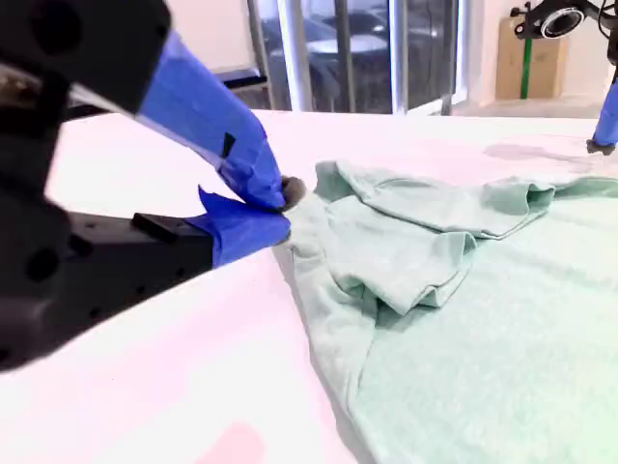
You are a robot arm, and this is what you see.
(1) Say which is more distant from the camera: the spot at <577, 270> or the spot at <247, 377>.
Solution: spot at <577, 270>
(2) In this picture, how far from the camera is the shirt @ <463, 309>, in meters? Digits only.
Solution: 0.157
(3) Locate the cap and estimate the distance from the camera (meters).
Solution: not in this picture
